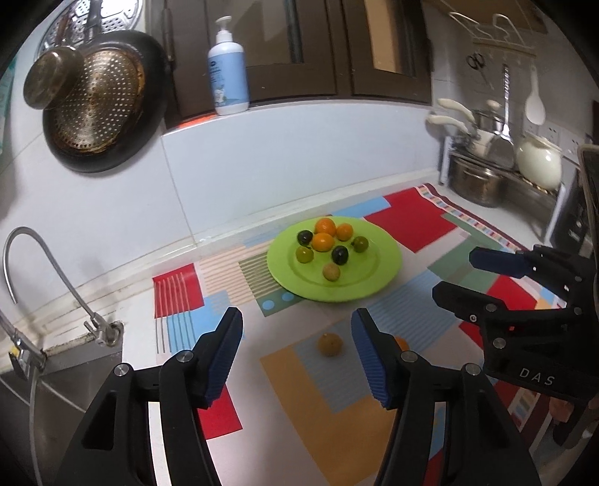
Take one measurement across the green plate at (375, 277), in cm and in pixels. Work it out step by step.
Actual span ~ 21.8 cm
Opposite edges: (266, 259), (401, 259)
Apparent span = 401 - 266 = 135 px
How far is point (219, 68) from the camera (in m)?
0.26
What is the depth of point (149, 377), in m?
0.06
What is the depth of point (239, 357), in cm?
25.5
